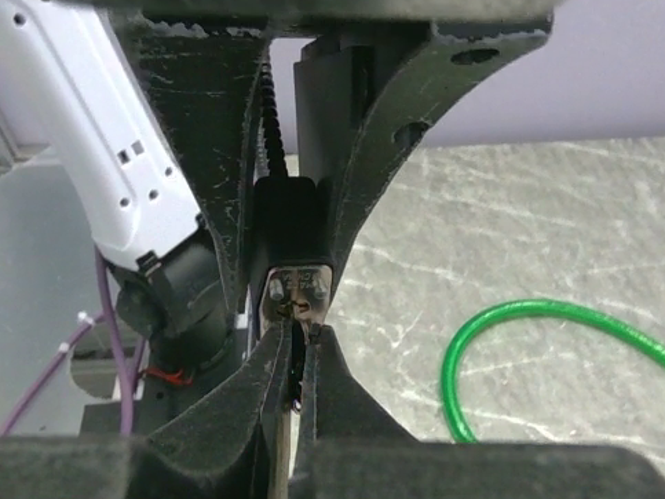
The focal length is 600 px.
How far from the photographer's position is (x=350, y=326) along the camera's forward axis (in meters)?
0.524

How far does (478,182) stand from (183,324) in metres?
0.374

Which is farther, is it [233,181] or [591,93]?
[591,93]

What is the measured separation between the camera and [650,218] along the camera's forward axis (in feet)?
1.983

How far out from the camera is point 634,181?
25.24 inches

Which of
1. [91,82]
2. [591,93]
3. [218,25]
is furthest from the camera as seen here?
[591,93]

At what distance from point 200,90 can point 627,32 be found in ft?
2.157

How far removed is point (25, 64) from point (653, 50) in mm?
620

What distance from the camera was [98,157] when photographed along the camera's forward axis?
0.337 m

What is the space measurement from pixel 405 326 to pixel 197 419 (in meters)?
0.446

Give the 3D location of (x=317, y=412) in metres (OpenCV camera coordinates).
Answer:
(-0.002, 0.024, 0.088)

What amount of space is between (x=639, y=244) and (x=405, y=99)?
54.7 centimetres

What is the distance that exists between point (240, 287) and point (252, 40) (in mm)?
93

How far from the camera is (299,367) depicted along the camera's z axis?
120mm

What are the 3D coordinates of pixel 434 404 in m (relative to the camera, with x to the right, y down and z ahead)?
(0.081, 0.123, 0.472)

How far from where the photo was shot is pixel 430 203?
62.7cm

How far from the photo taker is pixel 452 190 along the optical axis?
0.637m

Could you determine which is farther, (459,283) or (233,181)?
(459,283)

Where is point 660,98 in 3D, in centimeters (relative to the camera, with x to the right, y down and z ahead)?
(37.8, -17.4, 69.4)

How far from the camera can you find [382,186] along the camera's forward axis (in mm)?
142

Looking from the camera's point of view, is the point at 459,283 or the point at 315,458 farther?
the point at 459,283

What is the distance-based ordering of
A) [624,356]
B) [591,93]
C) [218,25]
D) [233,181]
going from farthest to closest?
[591,93], [624,356], [233,181], [218,25]

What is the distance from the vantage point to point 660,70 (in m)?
0.668
